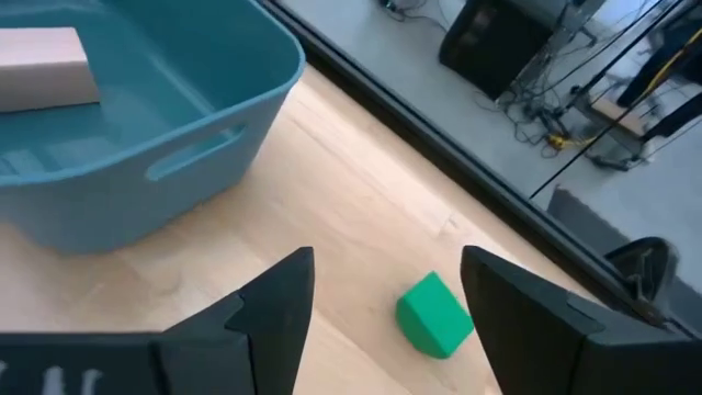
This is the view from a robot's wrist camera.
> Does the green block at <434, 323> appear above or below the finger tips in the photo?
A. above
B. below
B.
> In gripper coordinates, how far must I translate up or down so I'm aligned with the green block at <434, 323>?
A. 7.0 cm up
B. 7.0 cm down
B.
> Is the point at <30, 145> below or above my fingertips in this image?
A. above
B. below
A.
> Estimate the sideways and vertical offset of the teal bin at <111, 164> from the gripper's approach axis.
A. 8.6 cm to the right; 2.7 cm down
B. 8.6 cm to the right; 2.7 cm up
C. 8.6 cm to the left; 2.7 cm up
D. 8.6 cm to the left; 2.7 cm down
C.
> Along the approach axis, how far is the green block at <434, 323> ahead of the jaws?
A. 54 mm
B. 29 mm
A.
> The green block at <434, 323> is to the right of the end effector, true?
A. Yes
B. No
A.
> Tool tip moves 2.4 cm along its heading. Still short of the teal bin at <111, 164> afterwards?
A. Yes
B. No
B.
